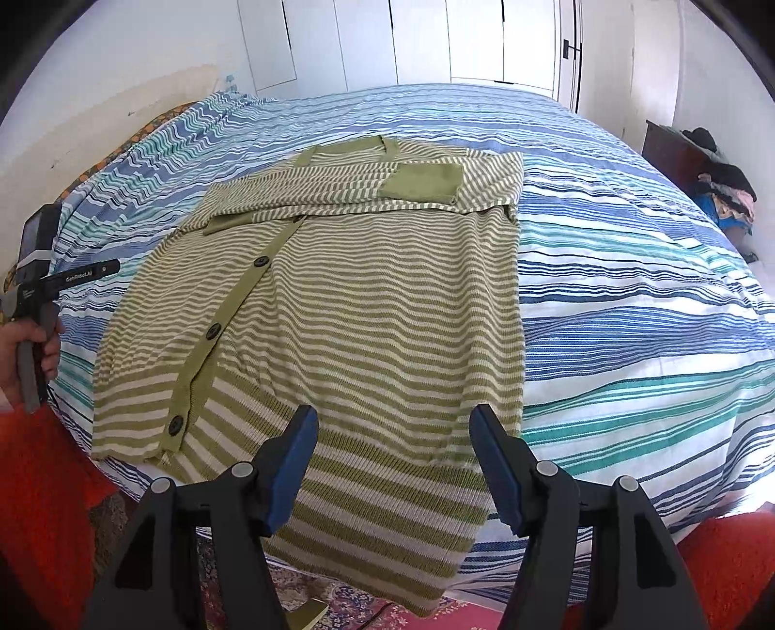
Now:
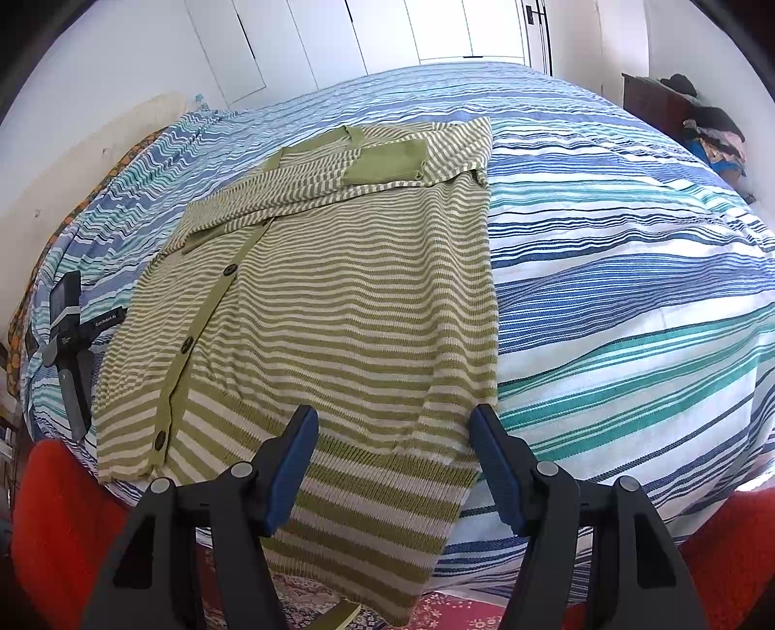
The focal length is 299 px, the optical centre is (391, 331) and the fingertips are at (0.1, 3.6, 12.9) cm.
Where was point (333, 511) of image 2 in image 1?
[375, 513]
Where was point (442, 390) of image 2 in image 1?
[472, 405]
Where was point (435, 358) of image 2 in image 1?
[466, 377]
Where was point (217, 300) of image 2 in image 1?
[247, 290]
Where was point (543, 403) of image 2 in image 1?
[560, 425]
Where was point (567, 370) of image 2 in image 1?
[580, 401]
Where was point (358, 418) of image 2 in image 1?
[396, 429]
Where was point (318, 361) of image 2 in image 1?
[359, 369]
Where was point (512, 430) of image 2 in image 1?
[533, 444]
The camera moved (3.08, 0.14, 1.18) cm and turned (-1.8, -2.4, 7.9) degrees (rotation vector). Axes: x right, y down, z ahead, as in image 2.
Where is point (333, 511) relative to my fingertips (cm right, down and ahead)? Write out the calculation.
In image 1: (375, 513)
Lens distortion: too large to triangulate
Depth ≈ 10.8 cm
Right of the camera ≈ -2.4 cm
Down from the camera ≈ 7.5 cm
From the fingertips = (right, down, depth) - fingertips = (-2.4, 7.5, 10.8) - (0.1, 3.6, 12.9) = (-2.5, 3.9, -2.1) cm
Would the fingertips close on that exact spot? no
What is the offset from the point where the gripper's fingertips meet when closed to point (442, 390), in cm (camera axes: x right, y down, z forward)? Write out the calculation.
In image 1: (472, 405)
Lens distortion: too large to triangulate
Depth ≈ 12.4 cm
Right of the camera = (x - centre x) · depth / focal length = (442 - 391) · 12.4 / 299 = 2.1 cm
Down from the camera = (y - centre y) · depth / focal length = (390 - 331) · 12.4 / 299 = 2.4 cm
From the fingertips = (right, down, depth) - fingertips = (2.1, 2.4, 12.4) - (0.1, 3.6, 12.9) = (2.0, -1.2, -0.5) cm
Would the fingertips close on that exact spot? maybe
